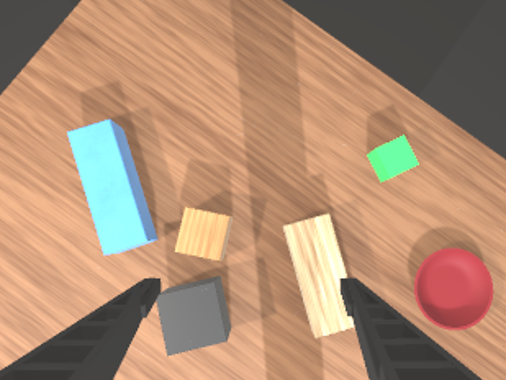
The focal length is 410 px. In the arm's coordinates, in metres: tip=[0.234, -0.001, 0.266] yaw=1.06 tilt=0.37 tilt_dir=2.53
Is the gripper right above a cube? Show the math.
Cube: at (203, 233)
Where the gripper would land: (257, 251)
Gap right in the image ~ -0.050 m
Gap up in the image ~ 0.020 m
Image right, in the arm's axes = (cos(yaw), sin(yaw)) = (cos(1.06), sin(1.06)) = (0.489, 0.872)
Image up, in the arm's axes = (-sin(yaw), cos(yaw)) = (-0.872, 0.489)
Move = gap right * image right + gap up * image up = -0.050 * (0.489, 0.872) + 0.020 * (-0.872, 0.489) = (-0.042, -0.034) m
Goal = tip + move = (0.234, -0.001) + (-0.042, -0.034) = (0.192, -0.035) m
Distance to move = sqrt((-0.042)**2 + (-0.034)**2) = 0.054 m
Lined up (within 0.02 m)? 0.054 >= 0.02, so no
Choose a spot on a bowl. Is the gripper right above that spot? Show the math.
Bowl: at (454, 289)
Where the gripper would land: (257, 251)
Gap right in the image ~ 0.211 m
Gap up in the image ~ -0.040 m
Image right, in the arm's axes = (cos(yaw), sin(yaw)) = (cos(1.06), sin(1.06)) = (0.489, 0.872)
Image up, in the arm's axes = (-sin(yaw), cos(yaw)) = (-0.872, 0.489)
Move = gap right * image right + gap up * image up = 0.211 * (0.489, 0.872) + (-0.040) * (-0.872, 0.489) = (0.138, 0.164) m
Goal = tip + move = (0.234, -0.001) + (0.138, 0.164) = (0.372, 0.163) m
Distance to move = sqrt(0.138**2 + 0.164**2) = 0.214 m
Lined up (within 0.02 m)? 0.214 >= 0.02, so no
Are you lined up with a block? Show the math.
Block: at (318, 272)
Where the gripper would land: (257, 251)
Gap right in the image ~ 0.061 m
Gap up in the image ~ -0.019 m
Image right, in the arm's axes = (cos(yaw), sin(yaw)) = (cos(1.06), sin(1.06)) = (0.489, 0.872)
Image up, in the arm's axes = (-sin(yaw), cos(yaw)) = (-0.872, 0.489)
Move = gap right * image right + gap up * image up = 0.061 * (0.489, 0.872) + (-0.019) * (-0.872, 0.489) = (0.046, 0.044) m
Goal = tip + move = (0.234, -0.001) + (0.046, 0.044) = (0.280, 0.043) m
Distance to move = sqrt(0.046**2 + 0.044**2) = 0.064 m
Lined up (within 0.02 m)? 0.064 >= 0.02, so no
